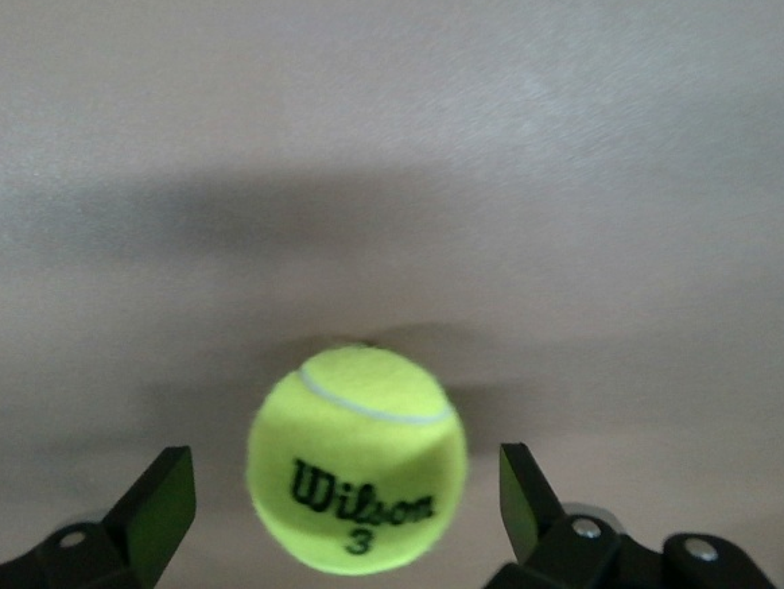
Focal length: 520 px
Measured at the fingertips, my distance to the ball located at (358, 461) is 26 mm.
